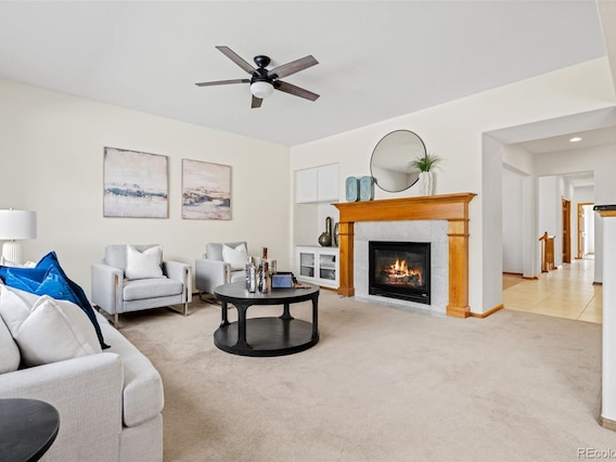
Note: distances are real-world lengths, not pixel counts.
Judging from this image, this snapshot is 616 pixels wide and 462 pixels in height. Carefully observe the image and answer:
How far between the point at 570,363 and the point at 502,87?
2.86m

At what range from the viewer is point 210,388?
7.17 feet

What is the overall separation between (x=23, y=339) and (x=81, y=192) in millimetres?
3437

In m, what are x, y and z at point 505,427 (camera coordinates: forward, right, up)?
(1.80, 1.03, -1.02)

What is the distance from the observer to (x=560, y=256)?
917 cm

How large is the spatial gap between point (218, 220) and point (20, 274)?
3605 mm

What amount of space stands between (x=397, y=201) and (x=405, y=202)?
10cm

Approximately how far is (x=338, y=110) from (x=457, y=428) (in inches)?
149

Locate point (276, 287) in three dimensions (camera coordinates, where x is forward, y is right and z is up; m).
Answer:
(3.13, -0.30, -0.52)

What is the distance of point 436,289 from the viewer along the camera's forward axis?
4.33m

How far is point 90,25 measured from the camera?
8.65 feet

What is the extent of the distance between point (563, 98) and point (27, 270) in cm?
466

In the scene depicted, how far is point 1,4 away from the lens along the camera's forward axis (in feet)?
7.88

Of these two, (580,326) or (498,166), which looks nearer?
(580,326)

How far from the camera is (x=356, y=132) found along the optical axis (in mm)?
5398

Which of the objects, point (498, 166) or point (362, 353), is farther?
point (498, 166)

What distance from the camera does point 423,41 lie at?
114 inches

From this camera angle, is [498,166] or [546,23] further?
[498,166]

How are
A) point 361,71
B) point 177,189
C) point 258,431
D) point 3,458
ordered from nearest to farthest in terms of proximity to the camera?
point 3,458 < point 258,431 < point 361,71 < point 177,189

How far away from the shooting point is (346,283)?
17.2 ft

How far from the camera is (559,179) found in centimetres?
850

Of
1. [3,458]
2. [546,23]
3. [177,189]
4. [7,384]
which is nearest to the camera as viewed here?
[3,458]

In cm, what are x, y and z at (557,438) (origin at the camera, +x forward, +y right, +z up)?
(172, 123, -102)
